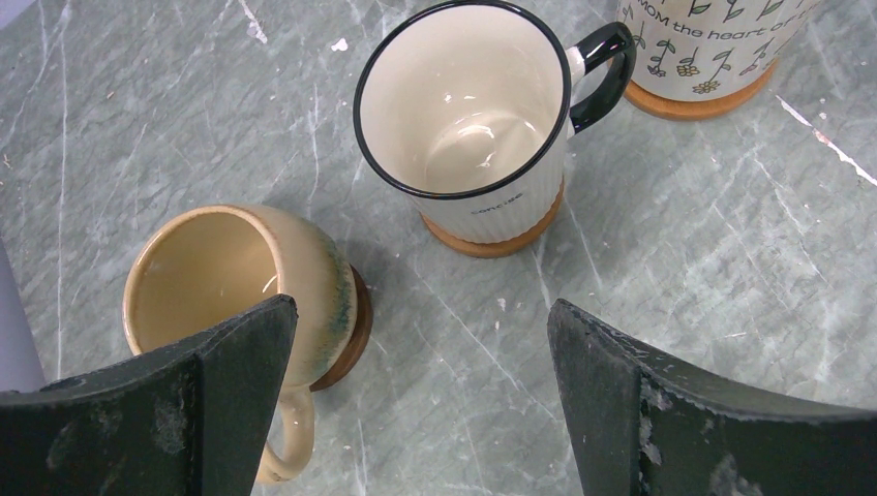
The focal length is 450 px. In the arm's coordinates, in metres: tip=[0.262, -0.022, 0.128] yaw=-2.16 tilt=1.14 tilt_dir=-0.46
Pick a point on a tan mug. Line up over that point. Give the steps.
Tan mug: pixel (236, 253)
Going straight down, the gripper lands at: (479, 328)
Gap right in the image ≈ -0.127 m
Gap up in the image ≈ 0.038 m
Image right, in the arm's axes = (cos(yaw), sin(yaw)) = (cos(-2.16), sin(-2.16)) = (-0.556, -0.831)
Image up, in the arm's axes = (-sin(yaw), cos(yaw)) = (0.831, -0.556)
Move = gap right · image right + gap up · image up = -0.127 · (-0.556, -0.831) + 0.038 · (0.831, -0.556) = (0.102, 0.084) m
Target = tip + move = (0.262, -0.022) + (0.102, 0.084) = (0.364, 0.062) m
Length of the move = √(0.102² + 0.084²) = 0.132 m
Already lined up (within 0.02 m)? 0.132 ≥ 0.02, so no
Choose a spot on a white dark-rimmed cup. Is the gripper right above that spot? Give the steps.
White dark-rimmed cup: pixel (466, 119)
Going straight down, the gripper lands at: (479, 328)
Gap right in the image ≈ 0.003 m
Gap up in the image ≈ 0.108 m
Image right, in the arm's axes = (cos(yaw), sin(yaw)) = (cos(-2.16), sin(-2.16)) = (-0.556, -0.831)
Image up, in the arm's axes = (-sin(yaw), cos(yaw)) = (0.831, -0.556)
Move = gap right · image right + gap up · image up = 0.003 · (-0.556, -0.831) + 0.108 · (0.831, -0.556) = (0.088, -0.063) m
Target = tip + move = (0.262, -0.022) + (0.088, -0.063) = (0.350, -0.085) m
Length of the move = √(0.088² + (-0.063)²) = 0.108 m
Lined up (within 0.02 m)? 0.108 ≥ 0.02, so no
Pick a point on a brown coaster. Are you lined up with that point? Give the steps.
Brown coaster: pixel (677, 111)
Going straight down, the gripper lands at: (479, 328)
Gap right in the image ≈ 0.117 m
Gap up in the image ≈ 0.120 m
Image right, in the arm's axes = (cos(yaw), sin(yaw)) = (cos(-2.16), sin(-2.16)) = (-0.556, -0.831)
Image up, in the arm's axes = (-sin(yaw), cos(yaw)) = (0.831, -0.556)
Move = gap right · image right + gap up · image up = 0.117 · (-0.556, -0.831) + 0.120 · (0.831, -0.556) = (0.035, -0.164) m
Target = tip + move = (0.262, -0.022) + (0.035, -0.164) = (0.297, -0.186) m
Length of the move = √(0.035² + (-0.164)²) = 0.168 m
Lined up (within 0.02 m)? 0.168 ≥ 0.02, so no
